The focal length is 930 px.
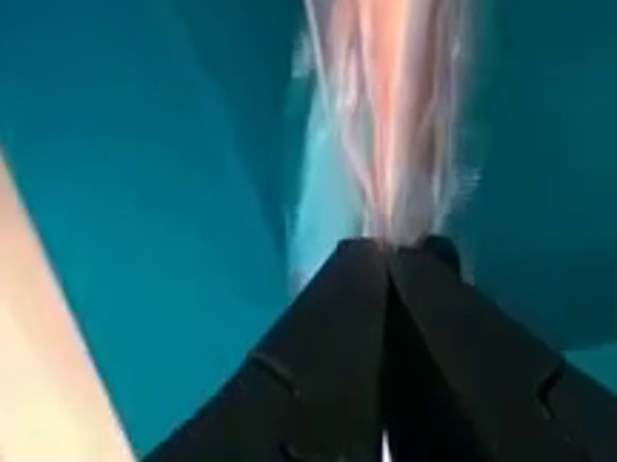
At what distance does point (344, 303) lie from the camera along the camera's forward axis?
9.0 cm

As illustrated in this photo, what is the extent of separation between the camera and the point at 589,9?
181 millimetres

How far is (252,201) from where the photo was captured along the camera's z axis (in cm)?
20.1

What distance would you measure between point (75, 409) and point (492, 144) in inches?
5.04

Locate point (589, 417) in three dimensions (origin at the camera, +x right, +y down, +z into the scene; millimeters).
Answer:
(20, 13, 69)

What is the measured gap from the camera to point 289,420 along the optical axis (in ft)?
0.223

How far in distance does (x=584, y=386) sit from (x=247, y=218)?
13.2 cm

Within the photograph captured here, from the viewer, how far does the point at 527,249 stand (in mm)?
201

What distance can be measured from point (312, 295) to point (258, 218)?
0.362 ft

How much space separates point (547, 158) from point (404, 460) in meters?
0.121

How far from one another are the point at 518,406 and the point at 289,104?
135 millimetres

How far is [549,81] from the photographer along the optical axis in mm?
188

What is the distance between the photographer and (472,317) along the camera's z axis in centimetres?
8.7

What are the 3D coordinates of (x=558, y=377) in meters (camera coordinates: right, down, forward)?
(0.020, 0.012, 0.075)

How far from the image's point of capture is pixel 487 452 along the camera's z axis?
64mm

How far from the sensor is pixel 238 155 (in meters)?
0.200

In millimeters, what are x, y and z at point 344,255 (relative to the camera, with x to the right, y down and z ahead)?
(4, 3, 105)
